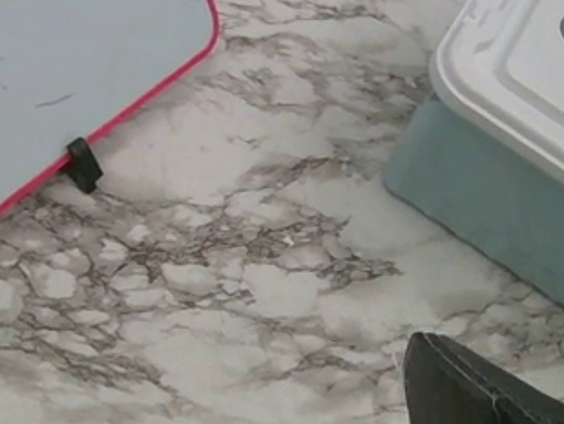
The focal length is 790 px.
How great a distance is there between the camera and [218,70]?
646 millimetres

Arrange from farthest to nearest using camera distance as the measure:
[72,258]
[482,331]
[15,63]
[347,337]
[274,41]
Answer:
1. [274,41]
2. [482,331]
3. [347,337]
4. [72,258]
5. [15,63]

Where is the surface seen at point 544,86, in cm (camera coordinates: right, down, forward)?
(16.6, -7.9, 52.2)

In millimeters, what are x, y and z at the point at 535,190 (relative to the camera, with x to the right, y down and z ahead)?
(167, -13, 541)

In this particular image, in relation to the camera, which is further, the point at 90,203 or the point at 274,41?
the point at 274,41

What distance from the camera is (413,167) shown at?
1.971 ft

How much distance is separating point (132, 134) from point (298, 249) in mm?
152

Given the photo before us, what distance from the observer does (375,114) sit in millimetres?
677

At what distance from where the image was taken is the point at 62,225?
54.0 centimetres

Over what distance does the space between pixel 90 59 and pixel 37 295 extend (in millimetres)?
162

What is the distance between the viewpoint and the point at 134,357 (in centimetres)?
51.3

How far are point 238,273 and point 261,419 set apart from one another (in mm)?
106

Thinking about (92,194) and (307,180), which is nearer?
(92,194)

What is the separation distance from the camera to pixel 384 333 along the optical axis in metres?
0.581

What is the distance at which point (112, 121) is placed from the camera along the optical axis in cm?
55.3

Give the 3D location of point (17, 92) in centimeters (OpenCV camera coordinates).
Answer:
(-16.9, -7.6, 49.5)

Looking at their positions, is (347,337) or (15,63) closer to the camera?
(15,63)

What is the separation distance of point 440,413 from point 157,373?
40.6 cm

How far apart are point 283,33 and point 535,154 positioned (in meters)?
0.266

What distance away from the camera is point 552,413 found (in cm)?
10.3

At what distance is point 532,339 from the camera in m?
0.621

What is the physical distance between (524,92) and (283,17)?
252mm

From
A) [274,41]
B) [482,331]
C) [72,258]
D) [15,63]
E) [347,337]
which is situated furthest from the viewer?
[274,41]
